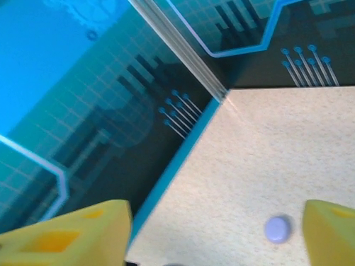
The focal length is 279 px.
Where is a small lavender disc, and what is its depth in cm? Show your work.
Pixel: (278, 228)
Edge pixels: (264, 228), (292, 228)
Apparent size = 292 - 264 = 28 px
True size: about 5.1 cm
Depth = focal length * true size / apparent size = 279 * 5.1 / 28 = 50.8 cm
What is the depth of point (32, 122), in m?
0.660
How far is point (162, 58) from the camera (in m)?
0.876
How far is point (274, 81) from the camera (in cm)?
81.4
